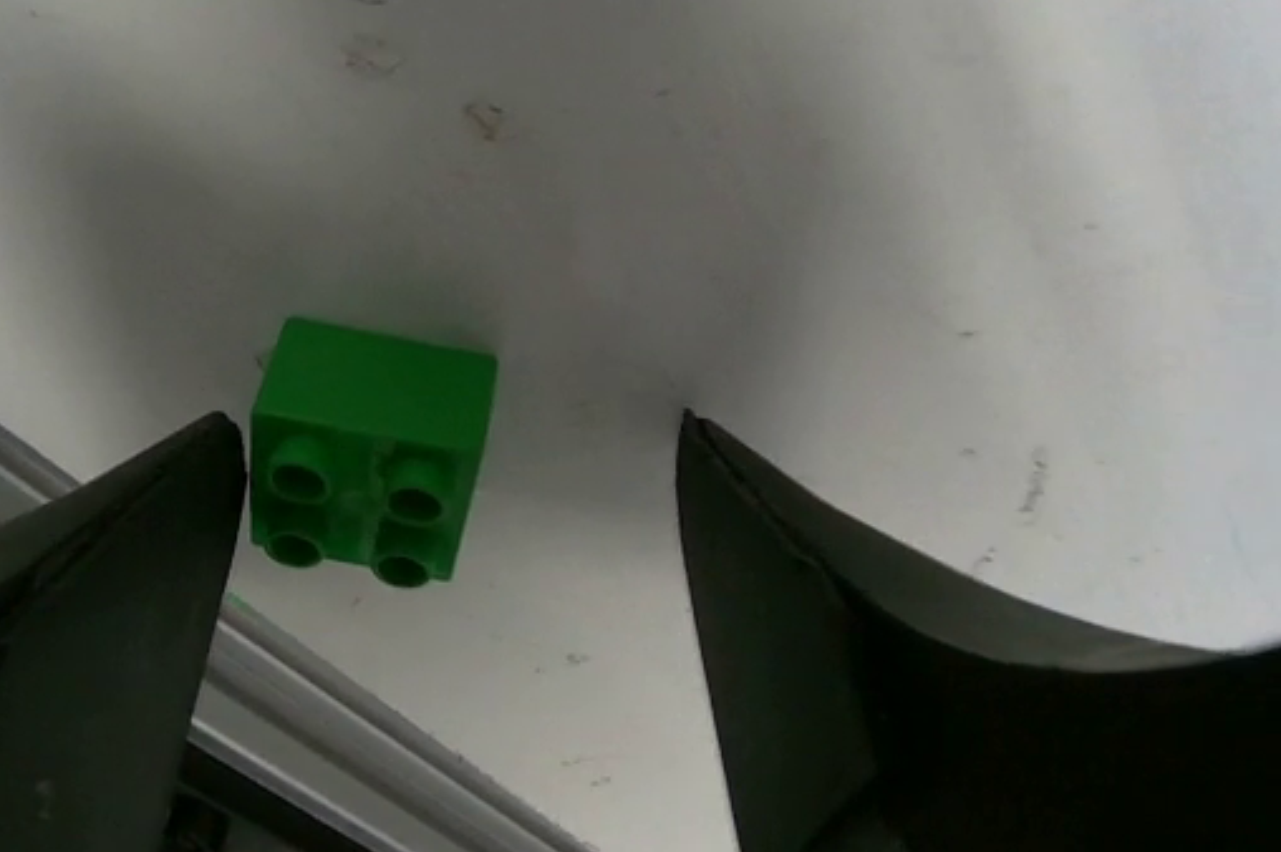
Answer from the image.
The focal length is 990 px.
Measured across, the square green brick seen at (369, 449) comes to 3.2 cm.
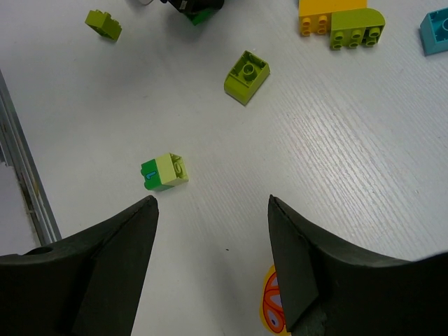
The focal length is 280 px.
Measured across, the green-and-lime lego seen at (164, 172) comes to 4.8 cm.
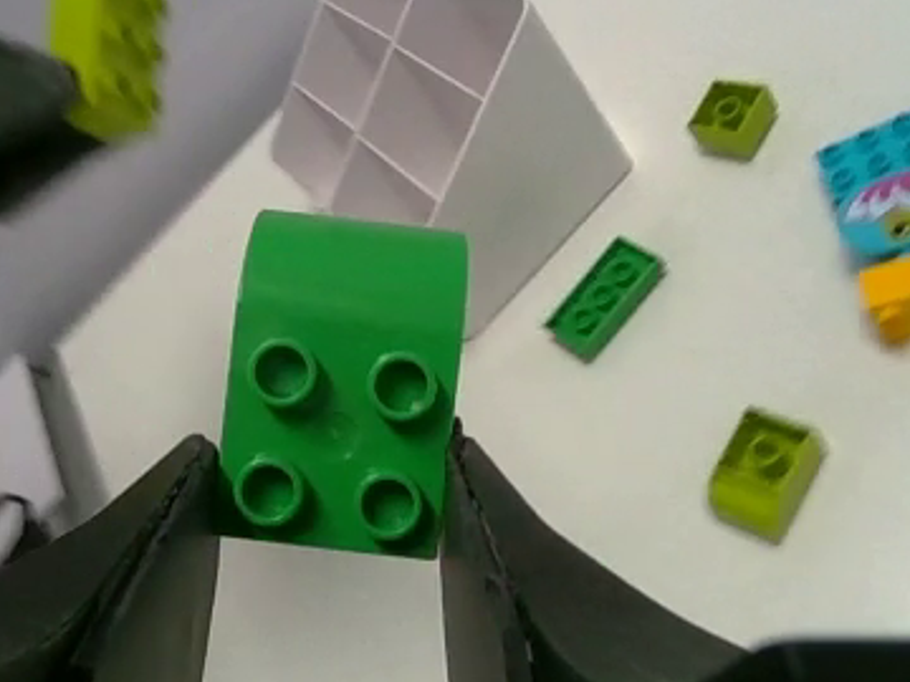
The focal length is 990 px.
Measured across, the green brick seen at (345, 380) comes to 3.1 cm.
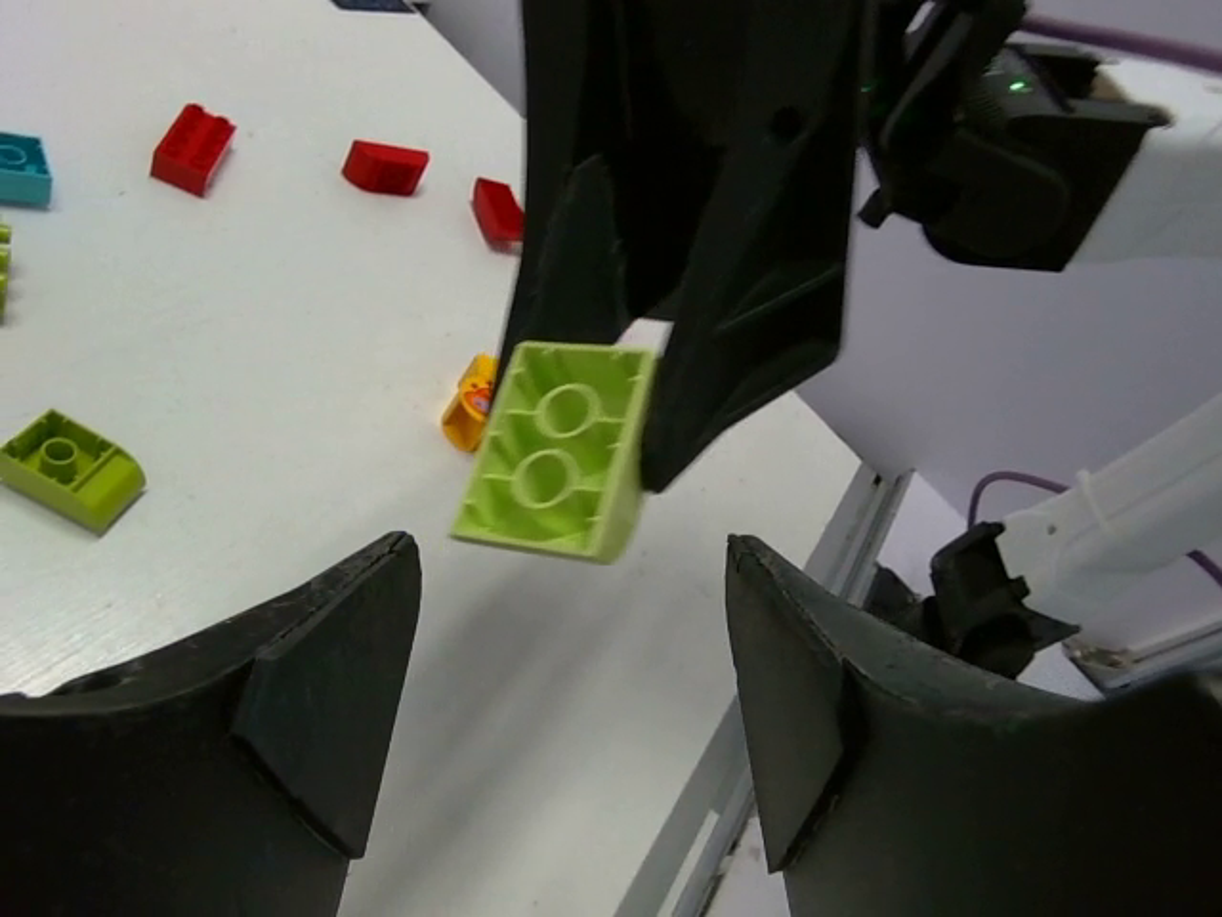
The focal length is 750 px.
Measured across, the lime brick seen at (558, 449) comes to 3.3 cm.
